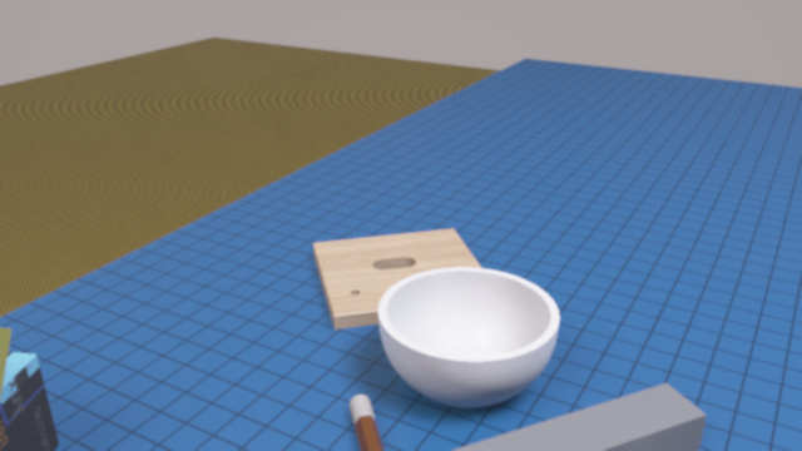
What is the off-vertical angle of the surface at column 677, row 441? about 0 deg
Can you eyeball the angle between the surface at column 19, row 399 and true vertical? about 0 deg
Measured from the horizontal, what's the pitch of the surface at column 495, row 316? about 64 deg
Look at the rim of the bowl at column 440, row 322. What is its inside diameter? about 3.0 inches
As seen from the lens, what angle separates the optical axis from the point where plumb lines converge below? about 66 deg
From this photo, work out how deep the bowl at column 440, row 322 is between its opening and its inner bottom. about 1.4 inches
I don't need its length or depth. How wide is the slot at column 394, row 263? about 0.5 inches
